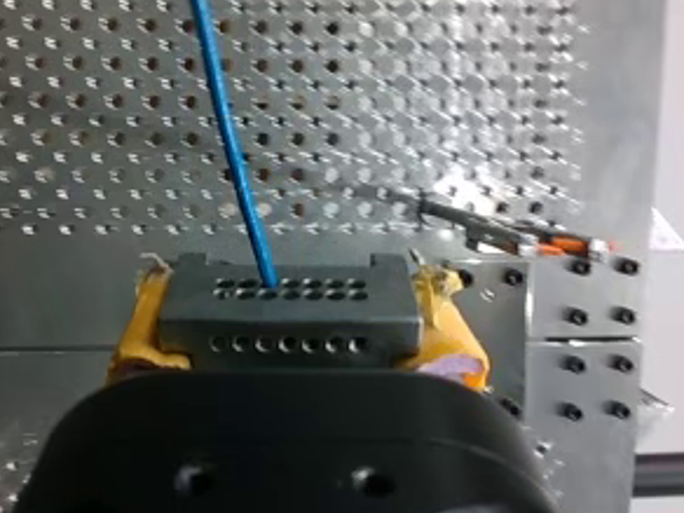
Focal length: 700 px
what is distance of point column 5, row 467 to the camera
Report lengths in mm. Digits only.

426

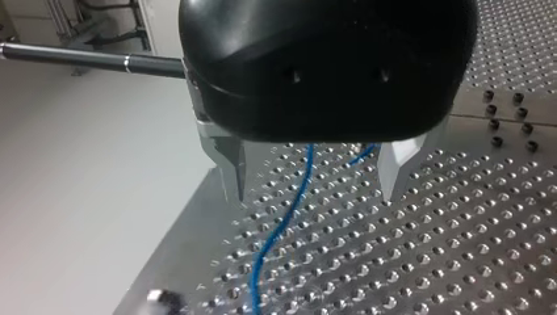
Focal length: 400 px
what is distance of point column 44, row 70 to the camera
Report lengths in mm. Digits only.

2110

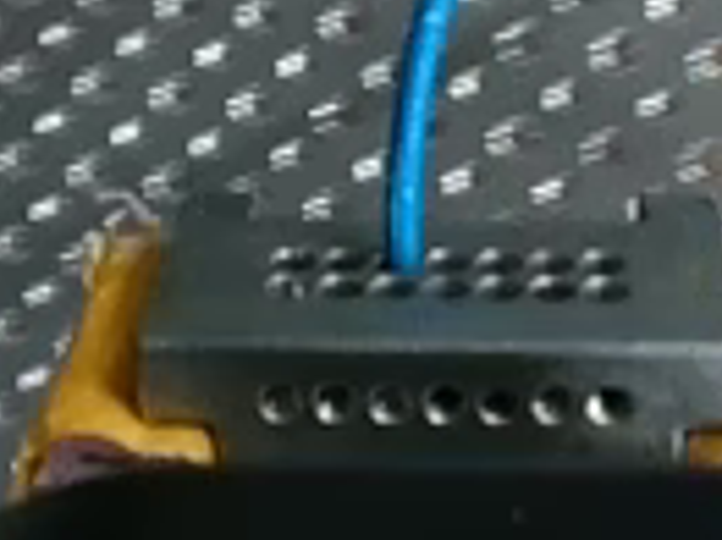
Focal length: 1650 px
what is distance of point column 664, row 35 to the camera
Report lengths in mm. Digits only.

333

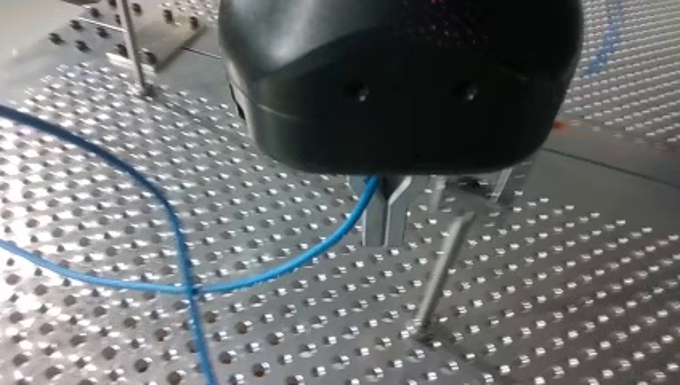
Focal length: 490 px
what is distance of the thin post @ column 440, row 271 to the camera
Report lengths in mm. Digits only.

255

